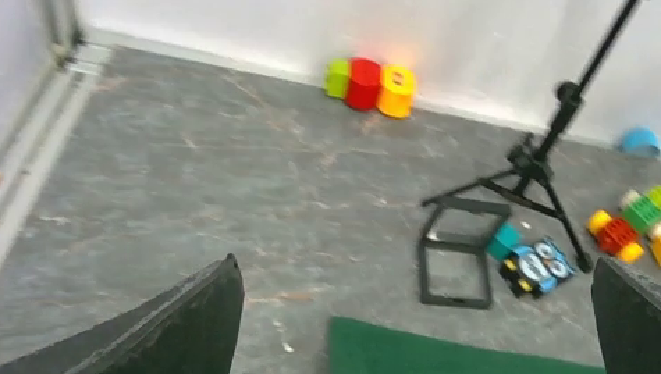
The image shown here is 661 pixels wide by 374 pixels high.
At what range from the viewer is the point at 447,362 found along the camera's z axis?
50.7cm

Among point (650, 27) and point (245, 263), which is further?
point (650, 27)

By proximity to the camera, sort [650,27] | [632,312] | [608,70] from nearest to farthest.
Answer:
[632,312], [650,27], [608,70]

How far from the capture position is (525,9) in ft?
2.079

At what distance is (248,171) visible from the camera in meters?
0.611

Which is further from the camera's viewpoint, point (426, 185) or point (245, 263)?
point (426, 185)

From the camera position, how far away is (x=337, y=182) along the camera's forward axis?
0.621 metres

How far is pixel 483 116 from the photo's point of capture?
72.5 cm

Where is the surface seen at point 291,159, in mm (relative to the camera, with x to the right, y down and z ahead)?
(-37, -28, 631)

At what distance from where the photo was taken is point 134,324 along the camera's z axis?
10.7 centimetres

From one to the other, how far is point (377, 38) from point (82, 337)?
2.034 ft

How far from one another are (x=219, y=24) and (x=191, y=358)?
623mm

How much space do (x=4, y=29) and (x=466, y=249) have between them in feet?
1.593

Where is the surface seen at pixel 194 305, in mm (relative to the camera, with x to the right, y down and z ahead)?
(-26, 23, 122)

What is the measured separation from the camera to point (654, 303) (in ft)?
0.340

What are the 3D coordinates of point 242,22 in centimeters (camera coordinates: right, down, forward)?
(-9.4, -18.1, 69.2)

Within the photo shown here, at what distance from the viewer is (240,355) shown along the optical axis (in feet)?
1.614

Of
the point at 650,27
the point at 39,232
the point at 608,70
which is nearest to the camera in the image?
the point at 39,232

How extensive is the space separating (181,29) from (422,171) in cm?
31.3

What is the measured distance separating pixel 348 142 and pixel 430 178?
0.097 metres

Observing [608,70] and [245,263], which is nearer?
[245,263]

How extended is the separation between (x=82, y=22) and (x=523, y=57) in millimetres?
496

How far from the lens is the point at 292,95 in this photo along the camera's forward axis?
693 millimetres
